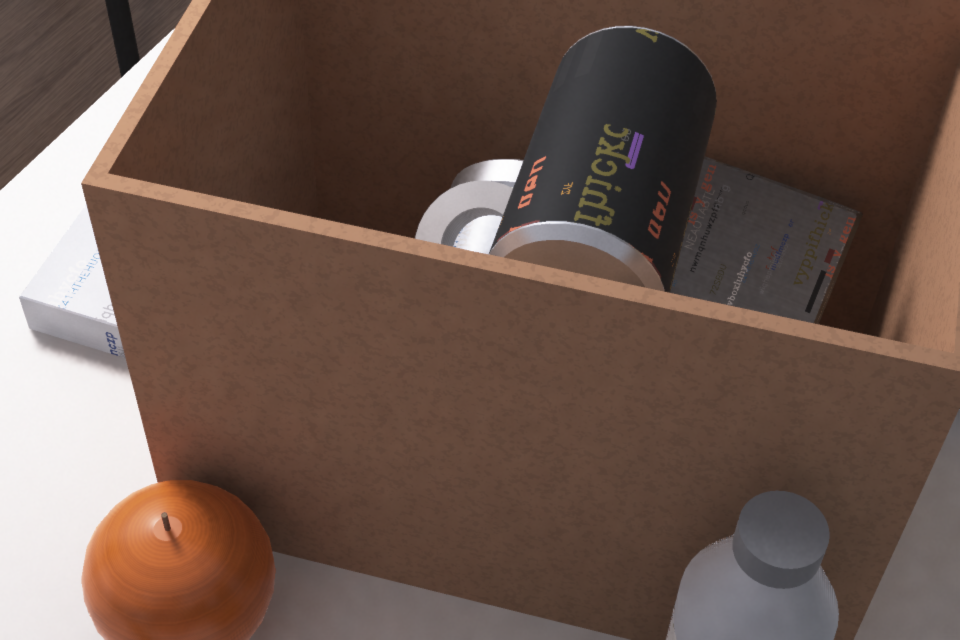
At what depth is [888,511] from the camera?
1.754 feet

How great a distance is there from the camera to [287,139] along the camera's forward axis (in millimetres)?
711

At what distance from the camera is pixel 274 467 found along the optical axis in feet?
2.035

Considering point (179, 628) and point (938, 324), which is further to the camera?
point (179, 628)

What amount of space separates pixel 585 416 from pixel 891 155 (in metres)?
0.218

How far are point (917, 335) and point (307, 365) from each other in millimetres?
228

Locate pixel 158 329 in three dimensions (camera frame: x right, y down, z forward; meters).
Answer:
(-0.121, 0.004, 0.567)

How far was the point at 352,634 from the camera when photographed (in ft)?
2.133

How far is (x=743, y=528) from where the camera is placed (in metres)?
0.497

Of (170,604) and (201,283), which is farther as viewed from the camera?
(170,604)

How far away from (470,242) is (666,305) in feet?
0.543

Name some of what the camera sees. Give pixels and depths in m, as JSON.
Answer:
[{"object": "box", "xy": [762, 244], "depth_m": 0.678}]

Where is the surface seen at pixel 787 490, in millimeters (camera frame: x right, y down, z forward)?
(110, 61, 541)

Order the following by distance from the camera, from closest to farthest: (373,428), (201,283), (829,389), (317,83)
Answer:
(829,389) < (201,283) < (373,428) < (317,83)

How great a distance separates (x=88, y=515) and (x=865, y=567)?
344mm

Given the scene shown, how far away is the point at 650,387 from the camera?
516 mm

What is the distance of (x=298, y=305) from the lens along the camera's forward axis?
0.533 metres

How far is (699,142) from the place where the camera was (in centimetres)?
57.3
